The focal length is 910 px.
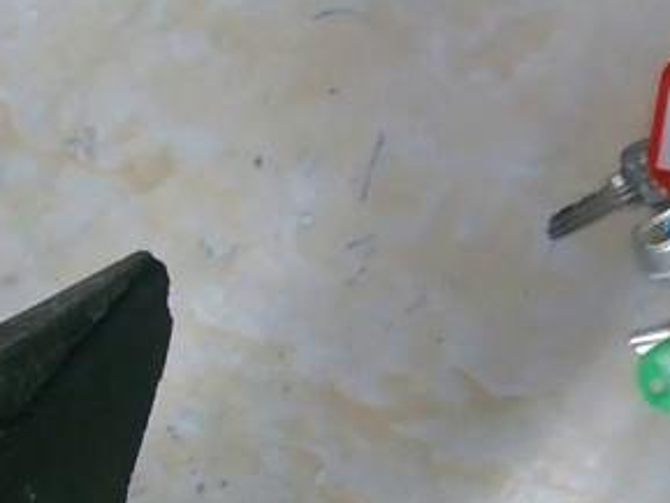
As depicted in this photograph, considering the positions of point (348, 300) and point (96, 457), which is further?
point (348, 300)

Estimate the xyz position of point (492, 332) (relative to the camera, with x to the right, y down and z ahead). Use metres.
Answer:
(0.053, 0.027, 0.302)

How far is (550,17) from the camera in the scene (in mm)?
302

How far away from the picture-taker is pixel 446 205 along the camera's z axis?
0.31 metres

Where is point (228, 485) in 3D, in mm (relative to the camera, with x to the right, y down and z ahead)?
(-34, 76, 315)

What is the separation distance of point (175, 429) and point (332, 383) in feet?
0.18

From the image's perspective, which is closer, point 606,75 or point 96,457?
point 96,457

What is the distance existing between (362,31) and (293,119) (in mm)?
39

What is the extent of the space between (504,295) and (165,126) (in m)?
0.13

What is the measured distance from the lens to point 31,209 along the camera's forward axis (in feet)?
1.08

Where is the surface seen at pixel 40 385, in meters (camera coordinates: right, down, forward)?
(-0.033, 0.015, 0.110)

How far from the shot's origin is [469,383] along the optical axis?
0.995 feet

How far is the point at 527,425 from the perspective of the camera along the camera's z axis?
0.984 feet

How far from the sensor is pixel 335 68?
31.3 centimetres

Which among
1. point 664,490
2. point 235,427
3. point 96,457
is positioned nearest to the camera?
point 96,457

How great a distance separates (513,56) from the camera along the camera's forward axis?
0.30m

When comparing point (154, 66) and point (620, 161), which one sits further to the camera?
point (154, 66)

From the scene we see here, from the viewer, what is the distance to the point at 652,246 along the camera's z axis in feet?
0.97

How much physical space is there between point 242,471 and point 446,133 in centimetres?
13.0

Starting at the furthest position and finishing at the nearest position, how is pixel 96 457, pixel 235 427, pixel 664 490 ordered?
pixel 235 427, pixel 664 490, pixel 96 457

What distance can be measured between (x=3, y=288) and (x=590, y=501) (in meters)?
0.21

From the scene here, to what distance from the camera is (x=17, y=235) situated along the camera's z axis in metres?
0.33

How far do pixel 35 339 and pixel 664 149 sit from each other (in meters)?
0.24
